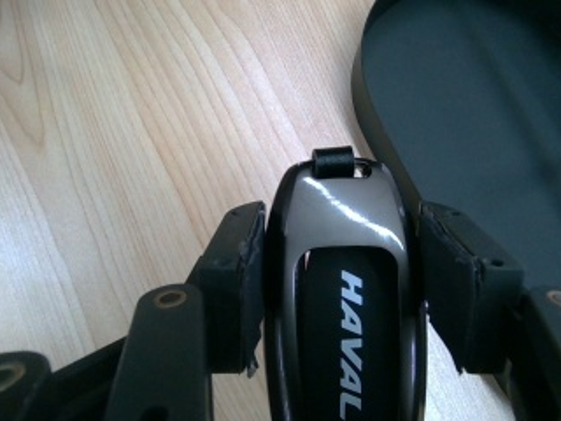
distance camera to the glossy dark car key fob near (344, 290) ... 3.3 in
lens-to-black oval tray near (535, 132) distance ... 8.7 in
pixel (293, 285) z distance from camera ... 3.4 in
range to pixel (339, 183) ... 3.6 in
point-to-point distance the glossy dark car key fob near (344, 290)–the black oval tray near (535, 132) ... 8.2 in
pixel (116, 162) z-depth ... 8.5 in
